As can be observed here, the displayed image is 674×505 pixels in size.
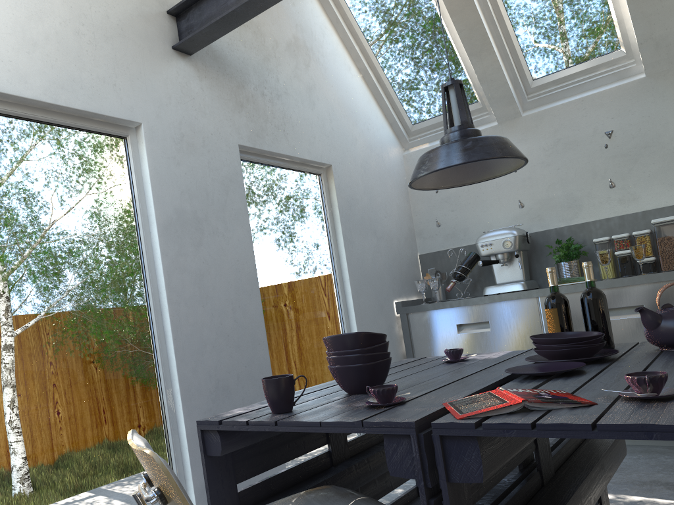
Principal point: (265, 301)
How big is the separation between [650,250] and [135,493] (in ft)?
12.3

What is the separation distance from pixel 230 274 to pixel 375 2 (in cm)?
255

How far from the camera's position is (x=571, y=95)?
419 centimetres

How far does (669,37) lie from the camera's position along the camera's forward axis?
362 centimetres

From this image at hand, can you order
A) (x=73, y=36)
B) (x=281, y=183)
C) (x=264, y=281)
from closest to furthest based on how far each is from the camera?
(x=73, y=36) → (x=264, y=281) → (x=281, y=183)

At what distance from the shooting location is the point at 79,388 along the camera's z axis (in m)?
2.48

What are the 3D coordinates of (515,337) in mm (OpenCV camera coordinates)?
(1721, 249, 3972)

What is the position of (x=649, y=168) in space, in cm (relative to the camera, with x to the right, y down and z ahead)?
(259, -90, 387)

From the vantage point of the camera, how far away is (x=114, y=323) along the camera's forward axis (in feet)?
8.71

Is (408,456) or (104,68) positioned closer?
(408,456)

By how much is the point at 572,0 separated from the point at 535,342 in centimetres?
298

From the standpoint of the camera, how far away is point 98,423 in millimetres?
2524

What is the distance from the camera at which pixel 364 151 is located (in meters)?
4.50

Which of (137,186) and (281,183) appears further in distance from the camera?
(281,183)

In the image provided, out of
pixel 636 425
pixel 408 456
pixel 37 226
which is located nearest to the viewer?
pixel 636 425

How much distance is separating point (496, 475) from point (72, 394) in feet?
5.58

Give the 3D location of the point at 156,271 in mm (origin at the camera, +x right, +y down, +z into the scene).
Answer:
(-533, -146, 2825)

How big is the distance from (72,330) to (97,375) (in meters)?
0.23

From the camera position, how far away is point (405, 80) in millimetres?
4652

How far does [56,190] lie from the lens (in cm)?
253

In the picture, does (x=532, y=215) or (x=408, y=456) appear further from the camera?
(x=532, y=215)

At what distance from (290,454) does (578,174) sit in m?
3.29

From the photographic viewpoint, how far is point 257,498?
2014 millimetres
